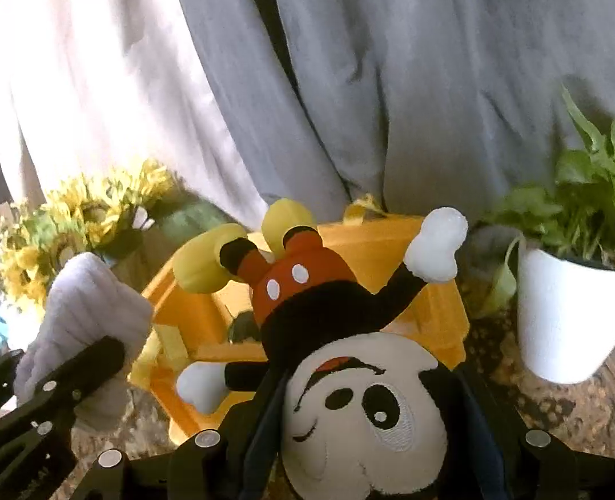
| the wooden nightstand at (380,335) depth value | Not in view. |
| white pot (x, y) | (571,307) |
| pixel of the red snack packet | Not in frame. |
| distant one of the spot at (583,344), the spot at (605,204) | The spot at (583,344). |
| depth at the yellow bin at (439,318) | 22.3 cm. |
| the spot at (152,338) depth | 24.4 cm. |
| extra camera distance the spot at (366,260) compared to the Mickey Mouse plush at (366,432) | 29.4 cm. |
